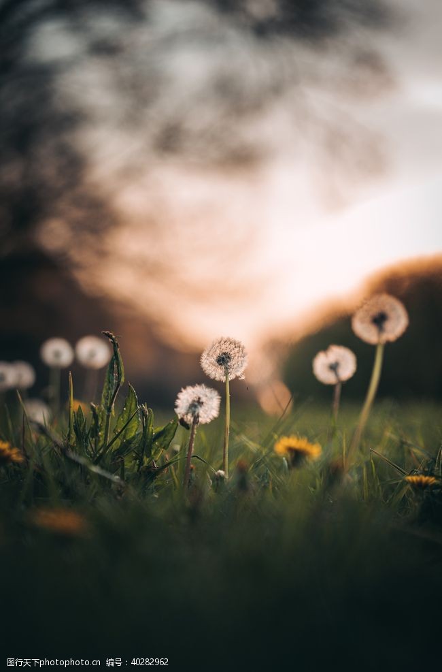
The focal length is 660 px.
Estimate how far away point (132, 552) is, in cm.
42.4
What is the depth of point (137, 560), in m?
0.419
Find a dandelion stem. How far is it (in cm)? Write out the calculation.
Pixel: (368, 399)
Edges: (349, 456), (383, 344)
Apparent size = √((383 - 349)² + (456 - 344)²) = 117 px
Physical size ≈ 9.3 cm
Depth = focal length · physical size / apparent size = 660 · 9.3 / 117 = 52.5 cm
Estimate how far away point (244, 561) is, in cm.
41.7
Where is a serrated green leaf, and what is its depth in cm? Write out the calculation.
Pixel: (112, 376)
Edges: (109, 413), (111, 331)
Apparent size = √((111 - 109)² + (413 - 331)²) = 82 px
Physical size ≈ 7.5 cm
Depth = focal length · physical size / apparent size = 660 · 7.5 / 82 = 60.4 cm
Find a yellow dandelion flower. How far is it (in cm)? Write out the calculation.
Pixel: (60, 521)
Edges: (30, 515), (86, 526)
Apparent size = √((86 - 30)² + (526 - 515)²) = 57 px
Physical size ≈ 3.8 cm
Depth = focal length · physical size / apparent size = 660 · 3.8 / 57 = 44.0 cm
